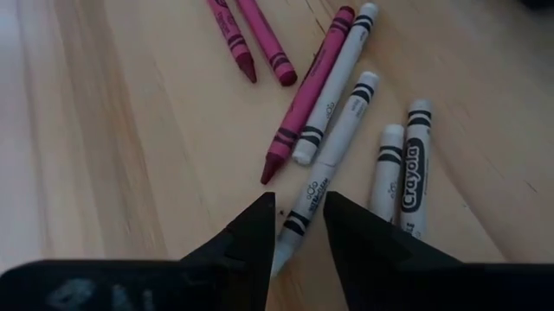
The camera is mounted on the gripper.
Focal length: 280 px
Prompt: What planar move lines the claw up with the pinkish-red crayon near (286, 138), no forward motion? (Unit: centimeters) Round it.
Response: left 1 cm, then up 3 cm

